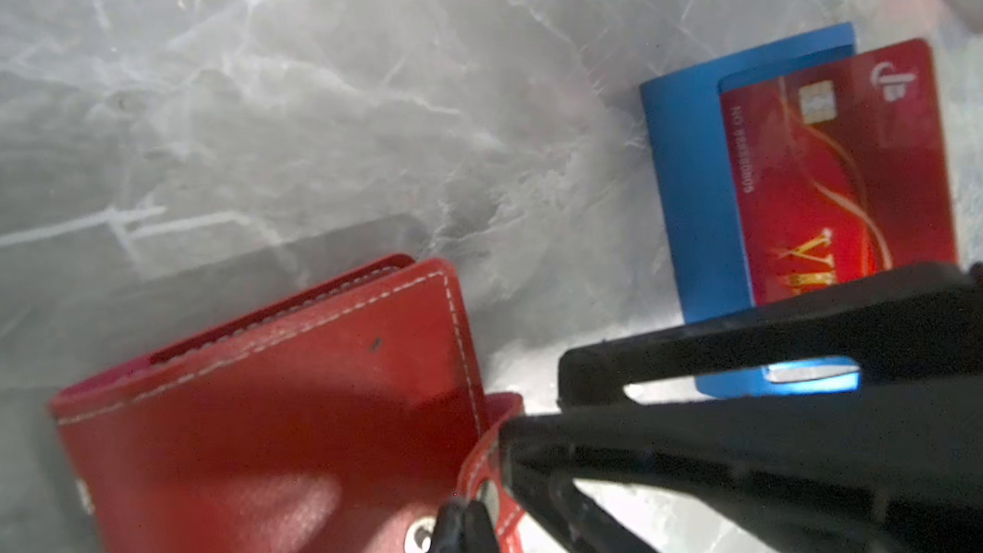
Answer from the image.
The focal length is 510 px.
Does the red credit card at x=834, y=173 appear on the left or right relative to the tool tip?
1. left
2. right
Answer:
2
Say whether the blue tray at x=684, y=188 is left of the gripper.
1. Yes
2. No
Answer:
2
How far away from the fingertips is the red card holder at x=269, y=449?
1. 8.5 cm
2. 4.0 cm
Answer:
2
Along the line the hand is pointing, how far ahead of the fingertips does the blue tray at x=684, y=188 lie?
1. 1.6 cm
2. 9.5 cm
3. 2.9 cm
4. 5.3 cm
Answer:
2
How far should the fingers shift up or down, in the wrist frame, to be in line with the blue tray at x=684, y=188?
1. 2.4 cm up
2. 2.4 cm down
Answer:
1
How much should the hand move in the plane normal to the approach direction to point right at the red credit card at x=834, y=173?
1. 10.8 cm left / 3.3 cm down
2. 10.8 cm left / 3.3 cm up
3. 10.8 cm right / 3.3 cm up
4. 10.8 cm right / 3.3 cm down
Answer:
3
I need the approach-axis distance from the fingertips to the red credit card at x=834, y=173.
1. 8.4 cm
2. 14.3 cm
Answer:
1
